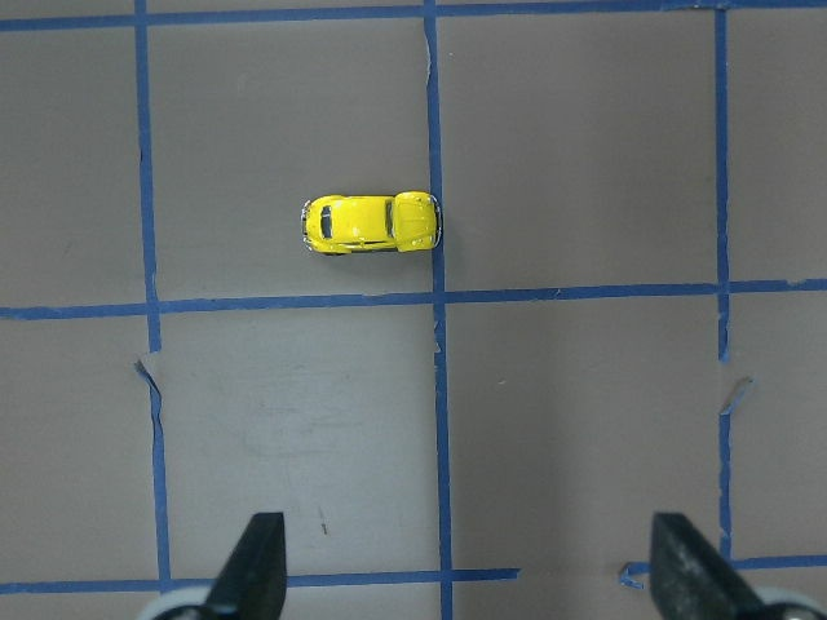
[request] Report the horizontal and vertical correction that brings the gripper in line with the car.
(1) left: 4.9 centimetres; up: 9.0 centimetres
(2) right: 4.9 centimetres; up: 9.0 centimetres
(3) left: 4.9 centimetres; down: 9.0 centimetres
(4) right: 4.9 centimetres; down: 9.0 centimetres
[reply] 1
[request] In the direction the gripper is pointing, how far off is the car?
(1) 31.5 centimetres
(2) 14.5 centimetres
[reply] 1
